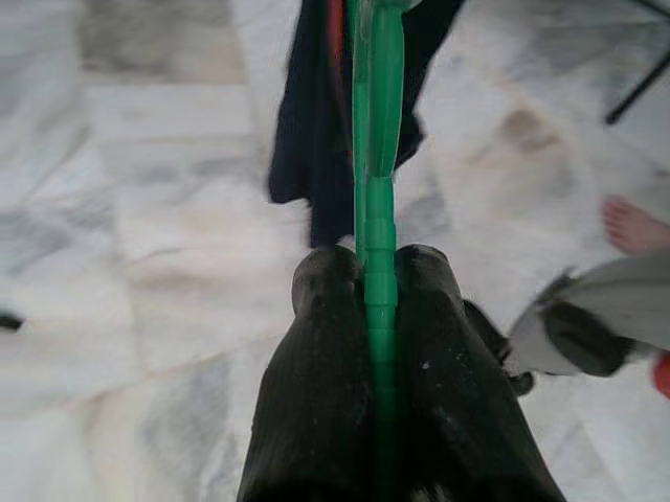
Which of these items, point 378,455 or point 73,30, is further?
point 73,30

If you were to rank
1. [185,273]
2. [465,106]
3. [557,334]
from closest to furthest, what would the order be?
[557,334]
[185,273]
[465,106]

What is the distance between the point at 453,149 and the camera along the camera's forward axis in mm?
837

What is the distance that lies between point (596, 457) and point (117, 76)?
110.9 centimetres

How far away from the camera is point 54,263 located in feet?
2.315

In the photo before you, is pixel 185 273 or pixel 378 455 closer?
pixel 378 455

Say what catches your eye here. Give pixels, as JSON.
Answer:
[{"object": "green hanger", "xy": [375, 157]}]

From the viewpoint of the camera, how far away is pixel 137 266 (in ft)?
2.349

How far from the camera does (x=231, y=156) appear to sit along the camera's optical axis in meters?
0.785

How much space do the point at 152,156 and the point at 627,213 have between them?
0.935 m

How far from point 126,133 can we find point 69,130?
0.346ft

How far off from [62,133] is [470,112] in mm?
796

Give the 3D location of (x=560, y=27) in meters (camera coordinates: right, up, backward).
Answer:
(0.493, 0.498, -0.904)

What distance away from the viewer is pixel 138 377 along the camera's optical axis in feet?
2.225

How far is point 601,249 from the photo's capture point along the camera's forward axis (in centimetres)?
82.7

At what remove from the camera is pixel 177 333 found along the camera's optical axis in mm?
698

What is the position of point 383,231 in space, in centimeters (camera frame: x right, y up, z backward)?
(0.9, 0.4, -7.9)

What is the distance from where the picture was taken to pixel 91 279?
704 millimetres
